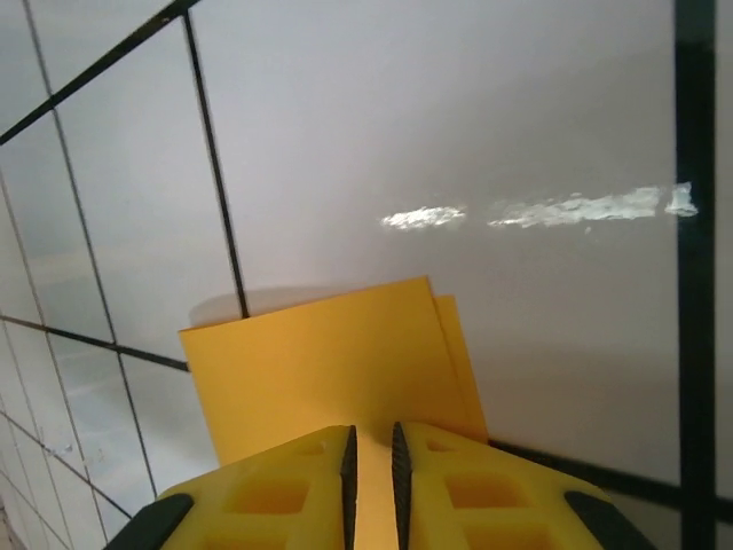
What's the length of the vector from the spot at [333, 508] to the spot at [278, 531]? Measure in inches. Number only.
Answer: 0.3
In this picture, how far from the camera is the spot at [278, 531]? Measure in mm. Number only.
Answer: 57
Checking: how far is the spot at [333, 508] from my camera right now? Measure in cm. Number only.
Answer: 6.3
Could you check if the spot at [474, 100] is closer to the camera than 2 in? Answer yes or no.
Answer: No.
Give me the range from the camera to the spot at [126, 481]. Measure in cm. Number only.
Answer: 22.7
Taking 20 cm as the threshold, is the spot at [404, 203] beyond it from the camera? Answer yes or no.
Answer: No.
